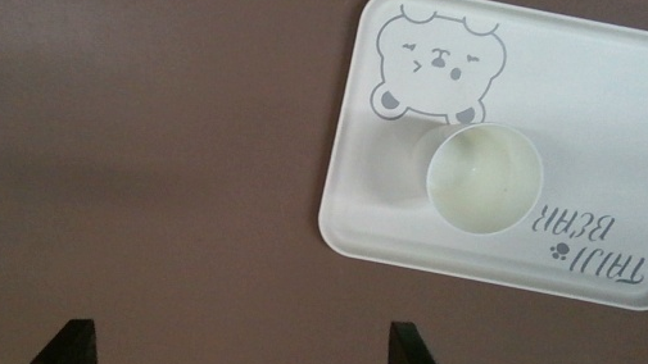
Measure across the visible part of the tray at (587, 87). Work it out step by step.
True size ≈ 22.3 cm
Opposite edges: (493, 282), (543, 12)
Apparent size = √((543 − 493)² + (282 − 12)²) = 275 px
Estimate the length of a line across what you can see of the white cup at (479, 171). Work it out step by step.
True size ≈ 8.7 cm
Opposite edges: (476, 125), (483, 233)
Apparent size = √((483 − 476)² + (233 − 125)²) = 108 px
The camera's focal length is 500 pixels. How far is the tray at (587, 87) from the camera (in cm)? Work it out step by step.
Depth = focal length × true size / apparent size = 500 × 22.3 / 275 = 40.5 cm
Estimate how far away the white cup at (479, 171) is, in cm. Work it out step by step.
Depth = focal length × true size / apparent size = 500 × 8.7 / 108 = 40.3 cm
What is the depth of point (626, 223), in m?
0.411
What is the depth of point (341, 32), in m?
0.395
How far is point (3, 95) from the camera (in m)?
0.413
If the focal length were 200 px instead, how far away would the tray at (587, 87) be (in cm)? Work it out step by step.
Depth = focal length × true size / apparent size = 200 × 22.3 / 275 = 16.2 cm
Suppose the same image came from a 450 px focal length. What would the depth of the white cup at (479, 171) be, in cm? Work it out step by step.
Depth = focal length × true size / apparent size = 450 × 8.7 / 108 = 36.2 cm
